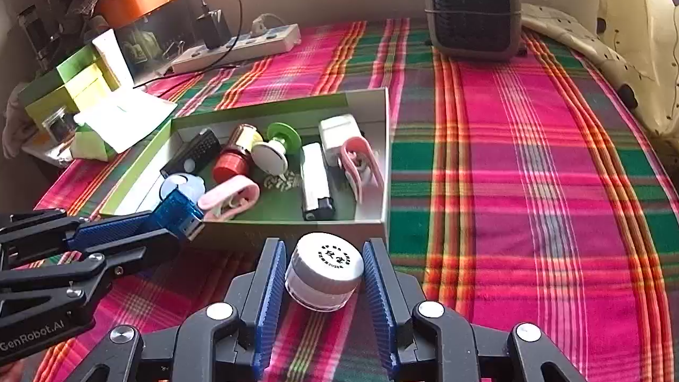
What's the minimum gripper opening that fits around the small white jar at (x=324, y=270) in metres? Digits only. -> 0.026
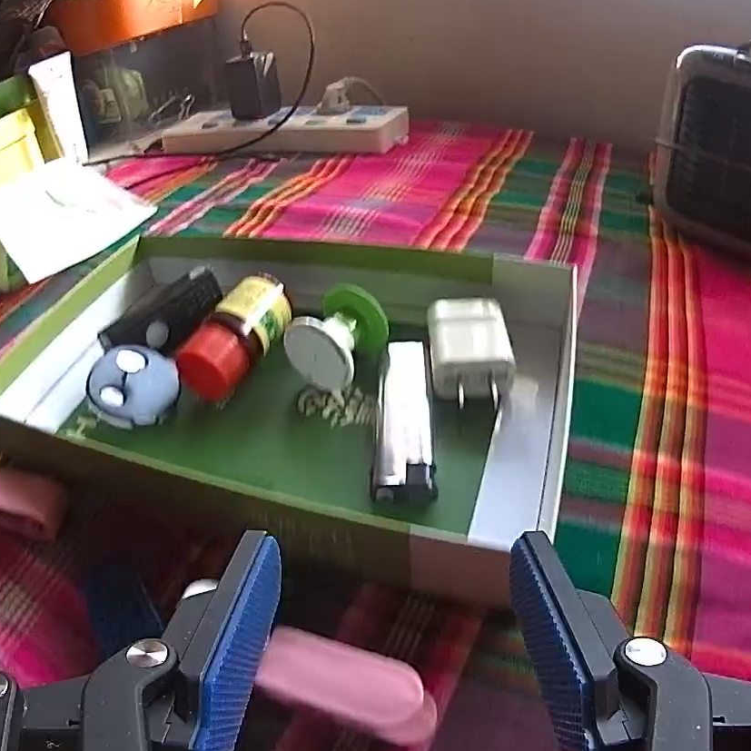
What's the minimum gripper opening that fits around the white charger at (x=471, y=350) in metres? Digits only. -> 0.033
